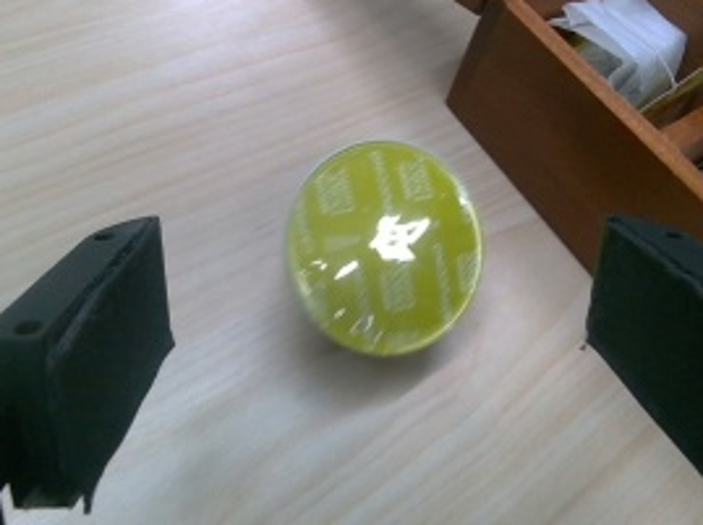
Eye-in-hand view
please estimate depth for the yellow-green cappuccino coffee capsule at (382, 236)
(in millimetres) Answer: 135 millimetres.
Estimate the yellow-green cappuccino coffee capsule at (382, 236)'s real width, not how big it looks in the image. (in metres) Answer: 0.048 metres.
